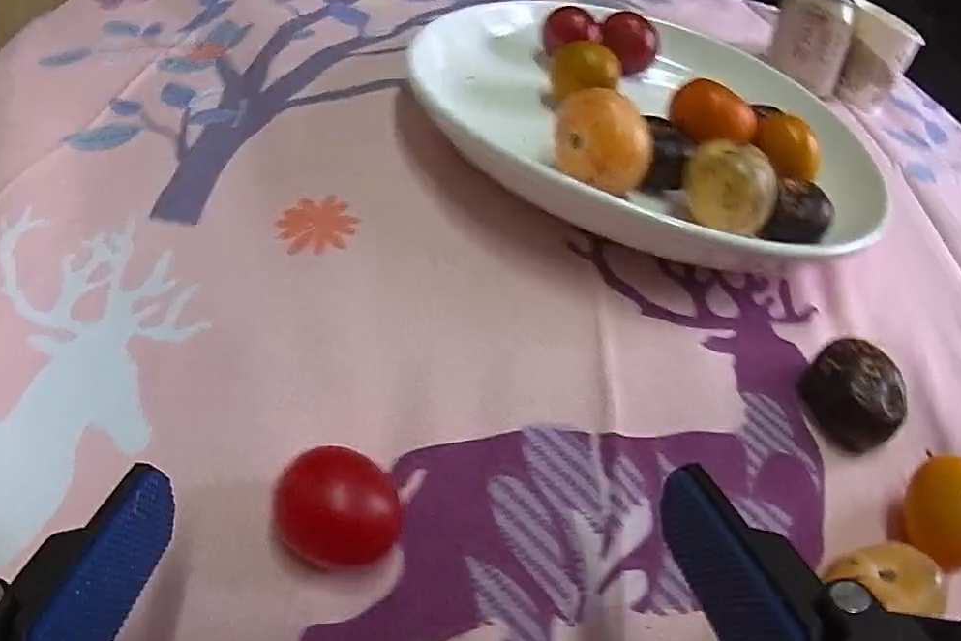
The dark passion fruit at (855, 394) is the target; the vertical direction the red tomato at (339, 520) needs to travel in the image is up.
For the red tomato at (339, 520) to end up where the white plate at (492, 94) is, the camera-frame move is 6 cm to the right, 16 cm up and 18 cm forward.
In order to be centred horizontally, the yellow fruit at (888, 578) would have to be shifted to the left.
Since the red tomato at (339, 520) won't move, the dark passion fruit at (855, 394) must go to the left in the image to meet it.
